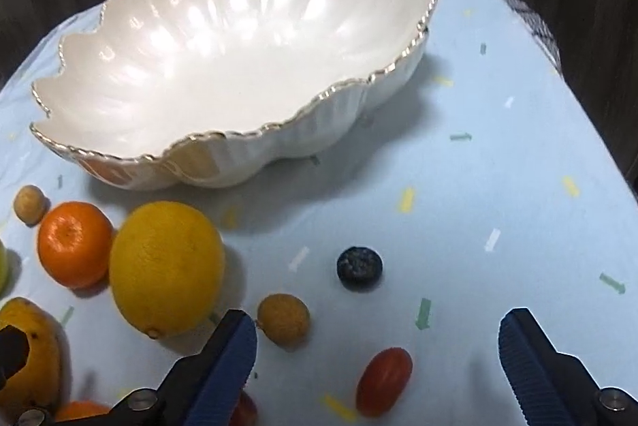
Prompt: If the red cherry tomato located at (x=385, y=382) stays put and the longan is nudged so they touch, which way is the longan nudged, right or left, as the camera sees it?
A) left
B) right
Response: B

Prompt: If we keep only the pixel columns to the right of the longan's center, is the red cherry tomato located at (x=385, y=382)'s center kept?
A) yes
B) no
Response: A

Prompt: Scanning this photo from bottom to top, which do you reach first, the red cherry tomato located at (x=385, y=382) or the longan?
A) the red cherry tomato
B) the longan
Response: A

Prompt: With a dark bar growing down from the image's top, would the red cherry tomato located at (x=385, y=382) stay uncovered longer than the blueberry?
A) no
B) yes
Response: B

